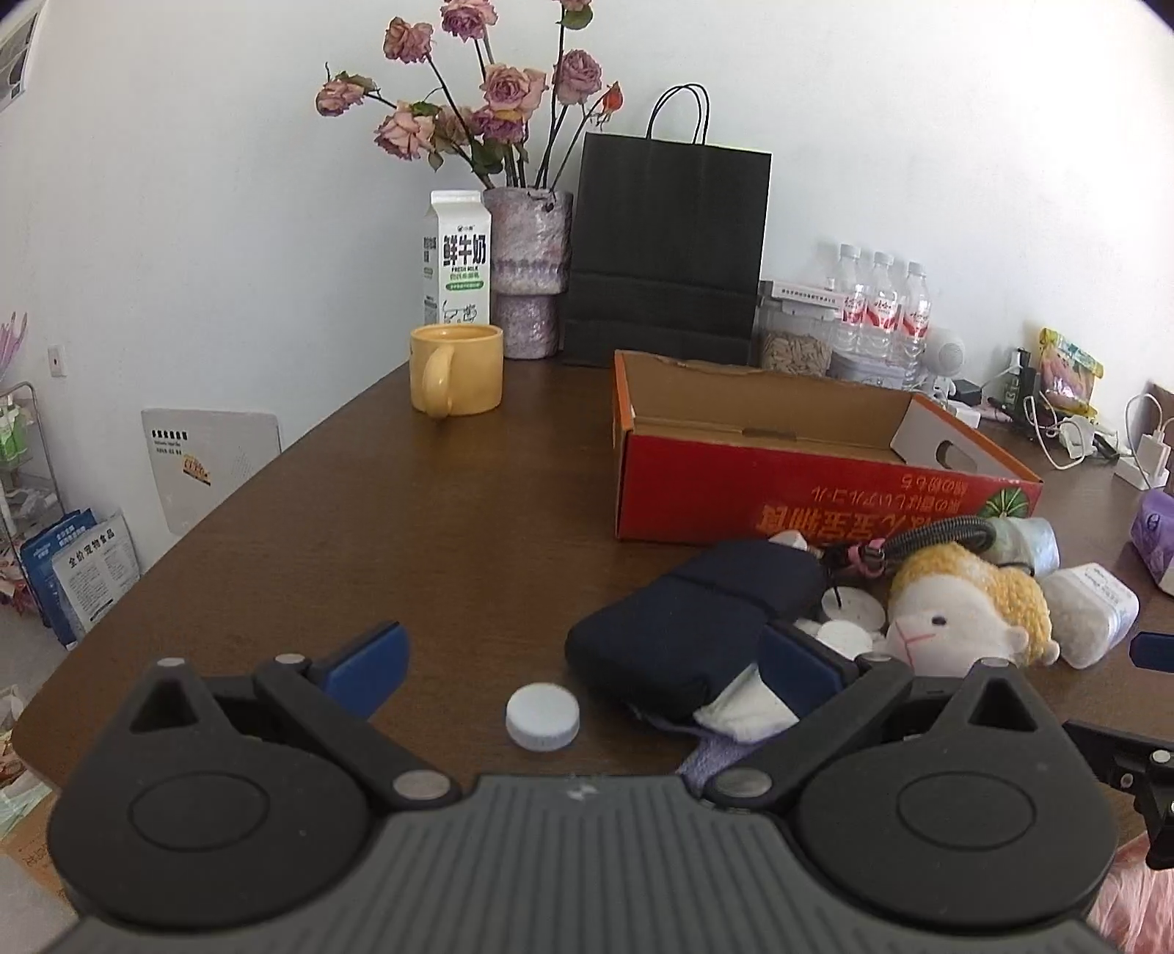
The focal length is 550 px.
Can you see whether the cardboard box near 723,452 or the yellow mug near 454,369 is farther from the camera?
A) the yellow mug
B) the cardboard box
A
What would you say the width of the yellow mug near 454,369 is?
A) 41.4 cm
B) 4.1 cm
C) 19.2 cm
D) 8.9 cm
D
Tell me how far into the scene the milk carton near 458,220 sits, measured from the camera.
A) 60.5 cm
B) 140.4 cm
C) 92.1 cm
A
